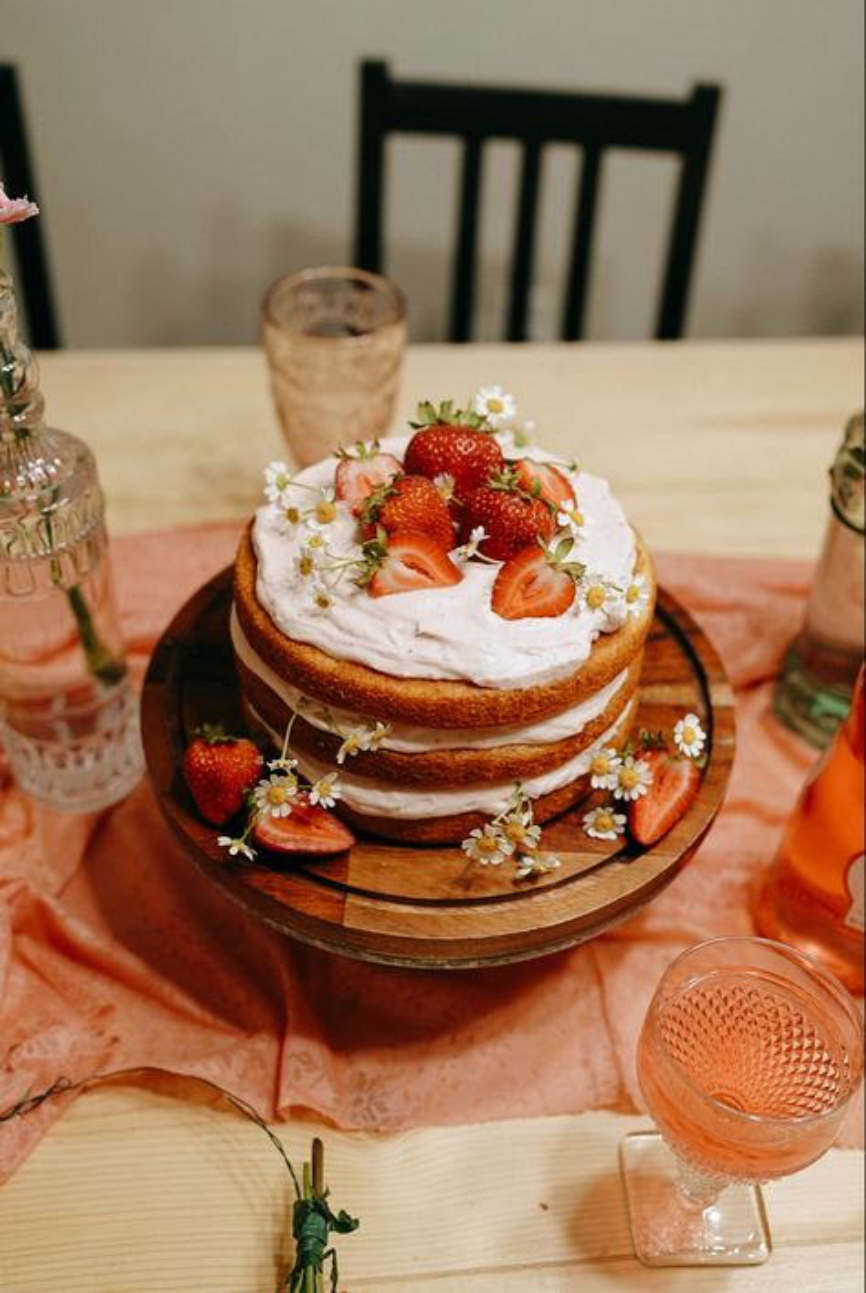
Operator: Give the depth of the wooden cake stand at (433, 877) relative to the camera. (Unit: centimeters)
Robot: It's about 86.0 cm away.
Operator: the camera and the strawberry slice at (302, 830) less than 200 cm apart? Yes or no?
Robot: Yes
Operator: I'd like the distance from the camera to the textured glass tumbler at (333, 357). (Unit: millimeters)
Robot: About 1125 mm.
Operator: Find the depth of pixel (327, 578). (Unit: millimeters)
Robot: The depth is 872 mm.
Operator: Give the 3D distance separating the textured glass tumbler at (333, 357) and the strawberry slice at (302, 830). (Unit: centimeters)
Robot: My estimate is 36.6 cm.
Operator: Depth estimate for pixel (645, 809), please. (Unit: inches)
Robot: It's 34.7 in away.
